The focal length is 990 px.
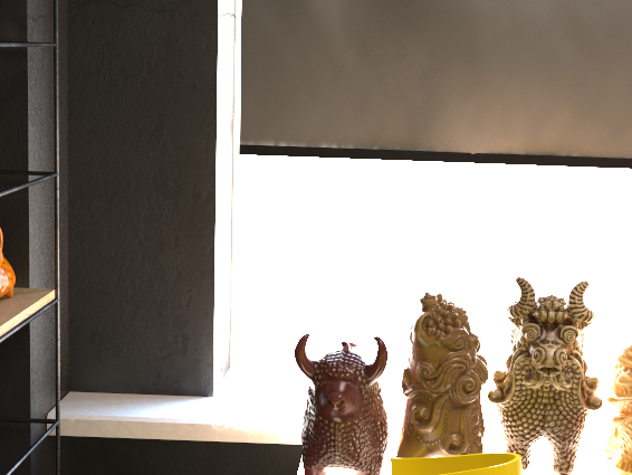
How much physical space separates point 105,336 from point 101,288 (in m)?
0.15

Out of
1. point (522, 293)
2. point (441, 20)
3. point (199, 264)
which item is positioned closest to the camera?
point (522, 293)

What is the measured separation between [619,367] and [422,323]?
49cm

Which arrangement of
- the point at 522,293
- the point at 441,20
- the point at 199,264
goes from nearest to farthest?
1. the point at 522,293
2. the point at 441,20
3. the point at 199,264

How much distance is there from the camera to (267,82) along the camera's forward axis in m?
2.88

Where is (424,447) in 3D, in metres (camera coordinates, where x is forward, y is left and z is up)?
(2.38, -0.26, -0.50)

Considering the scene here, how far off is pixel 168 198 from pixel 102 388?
24.4 inches

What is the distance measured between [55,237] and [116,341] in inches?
19.9

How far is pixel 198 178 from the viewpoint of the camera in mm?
2952

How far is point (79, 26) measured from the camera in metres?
2.90

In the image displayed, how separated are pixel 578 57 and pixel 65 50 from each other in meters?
1.48

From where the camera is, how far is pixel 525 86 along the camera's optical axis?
9.15 feet

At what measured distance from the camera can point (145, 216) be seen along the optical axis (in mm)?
2989

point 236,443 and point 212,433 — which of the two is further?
point 236,443

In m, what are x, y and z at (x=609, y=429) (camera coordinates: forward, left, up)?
(2.83, -0.84, -0.55)

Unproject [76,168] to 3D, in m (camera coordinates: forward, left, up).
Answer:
(2.98, 0.70, 0.21)

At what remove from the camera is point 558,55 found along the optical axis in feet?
9.06

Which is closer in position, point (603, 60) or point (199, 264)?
point (603, 60)

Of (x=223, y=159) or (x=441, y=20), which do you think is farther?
(x=223, y=159)

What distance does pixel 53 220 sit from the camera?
289cm

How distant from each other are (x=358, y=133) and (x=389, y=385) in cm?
84

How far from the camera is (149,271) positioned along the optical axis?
9.91 ft

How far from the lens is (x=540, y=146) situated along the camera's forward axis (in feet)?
9.32
